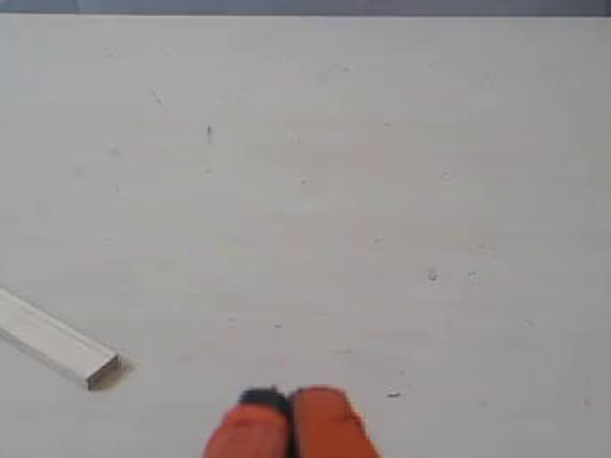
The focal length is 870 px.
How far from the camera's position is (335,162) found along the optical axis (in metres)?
0.505

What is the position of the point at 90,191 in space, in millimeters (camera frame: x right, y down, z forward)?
(-120, -21, 483)

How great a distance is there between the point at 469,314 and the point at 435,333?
0.070 feet

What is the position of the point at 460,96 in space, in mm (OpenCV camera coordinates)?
(102, -87, 571)

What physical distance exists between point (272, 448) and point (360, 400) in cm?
26.1

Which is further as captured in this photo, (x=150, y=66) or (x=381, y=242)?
(x=150, y=66)

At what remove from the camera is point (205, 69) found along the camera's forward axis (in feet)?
1.996

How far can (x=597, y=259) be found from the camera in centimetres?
42.7

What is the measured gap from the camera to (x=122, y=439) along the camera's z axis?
0.339m

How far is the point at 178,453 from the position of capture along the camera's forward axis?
333 millimetres

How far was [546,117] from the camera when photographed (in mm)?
545

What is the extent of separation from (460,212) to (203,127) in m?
0.175

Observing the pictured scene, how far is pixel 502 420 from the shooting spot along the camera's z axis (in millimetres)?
344

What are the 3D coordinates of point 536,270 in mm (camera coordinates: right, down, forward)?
(111, 20, 421)

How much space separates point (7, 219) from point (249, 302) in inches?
5.87

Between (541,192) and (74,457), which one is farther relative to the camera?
(541,192)

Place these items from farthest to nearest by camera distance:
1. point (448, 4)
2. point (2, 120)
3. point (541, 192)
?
point (448, 4), point (2, 120), point (541, 192)

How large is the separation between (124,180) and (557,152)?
0.252m

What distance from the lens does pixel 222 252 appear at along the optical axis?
43.5 cm

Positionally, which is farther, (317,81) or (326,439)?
(317,81)

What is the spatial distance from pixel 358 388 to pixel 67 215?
0.197 meters

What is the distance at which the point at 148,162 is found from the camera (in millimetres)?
506

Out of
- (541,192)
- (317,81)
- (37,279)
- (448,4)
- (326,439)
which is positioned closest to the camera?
(326,439)
